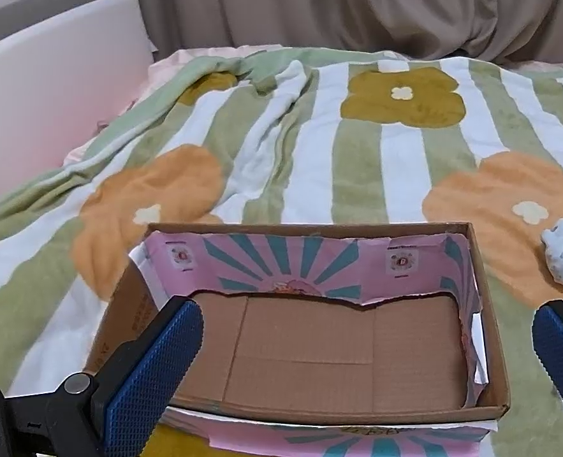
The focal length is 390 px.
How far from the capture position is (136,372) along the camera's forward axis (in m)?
0.083

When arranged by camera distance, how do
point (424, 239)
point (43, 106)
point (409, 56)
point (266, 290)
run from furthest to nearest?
point (409, 56), point (43, 106), point (266, 290), point (424, 239)

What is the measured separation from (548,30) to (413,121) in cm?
61.0

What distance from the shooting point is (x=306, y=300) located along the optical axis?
0.406m

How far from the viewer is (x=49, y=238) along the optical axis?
47.2 cm

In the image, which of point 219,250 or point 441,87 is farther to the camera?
point 441,87

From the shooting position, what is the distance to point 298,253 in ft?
1.188

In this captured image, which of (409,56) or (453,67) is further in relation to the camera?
(409,56)

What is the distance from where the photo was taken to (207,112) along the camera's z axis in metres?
0.653

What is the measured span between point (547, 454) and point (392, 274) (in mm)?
219

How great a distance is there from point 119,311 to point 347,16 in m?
0.970

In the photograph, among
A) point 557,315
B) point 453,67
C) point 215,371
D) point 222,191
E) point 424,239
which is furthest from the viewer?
point 453,67

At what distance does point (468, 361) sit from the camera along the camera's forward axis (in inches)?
11.11

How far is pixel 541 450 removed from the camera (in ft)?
0.750

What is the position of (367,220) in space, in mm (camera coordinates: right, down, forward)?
(109, -10, 488)

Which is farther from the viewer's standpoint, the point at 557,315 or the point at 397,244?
the point at 397,244

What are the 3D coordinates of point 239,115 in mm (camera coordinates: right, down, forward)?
(-77, -191, 652)

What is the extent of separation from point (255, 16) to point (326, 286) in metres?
0.908

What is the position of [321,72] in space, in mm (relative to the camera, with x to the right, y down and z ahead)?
(86, -368, 871)

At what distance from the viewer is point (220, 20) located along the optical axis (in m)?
1.054

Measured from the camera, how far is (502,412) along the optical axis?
0.191 m

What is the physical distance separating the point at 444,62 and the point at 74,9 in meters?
0.911

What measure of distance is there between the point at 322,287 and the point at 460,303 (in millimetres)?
136
